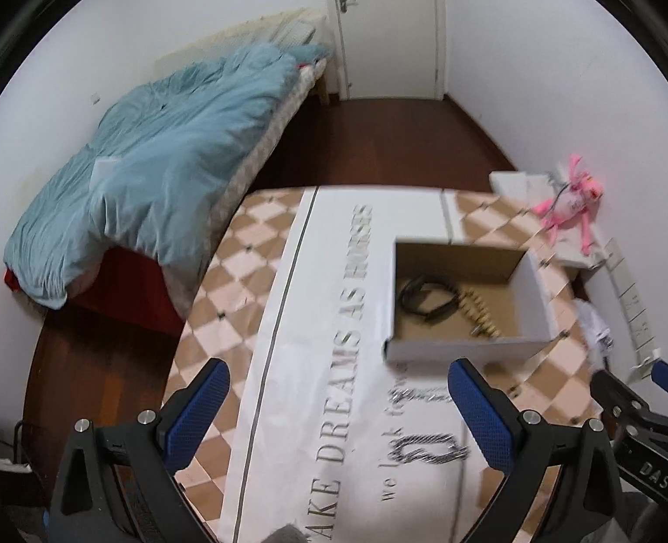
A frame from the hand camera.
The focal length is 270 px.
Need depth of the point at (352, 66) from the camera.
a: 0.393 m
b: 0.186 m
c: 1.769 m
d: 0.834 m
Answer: c
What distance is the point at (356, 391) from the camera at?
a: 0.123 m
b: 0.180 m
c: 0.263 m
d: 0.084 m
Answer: c
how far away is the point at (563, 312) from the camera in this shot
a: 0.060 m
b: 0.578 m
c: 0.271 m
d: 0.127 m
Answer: c
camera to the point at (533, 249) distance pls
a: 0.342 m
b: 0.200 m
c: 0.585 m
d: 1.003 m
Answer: a
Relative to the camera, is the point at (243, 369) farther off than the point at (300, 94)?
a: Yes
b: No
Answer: b
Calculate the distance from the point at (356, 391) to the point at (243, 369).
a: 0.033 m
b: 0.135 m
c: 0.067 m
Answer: b
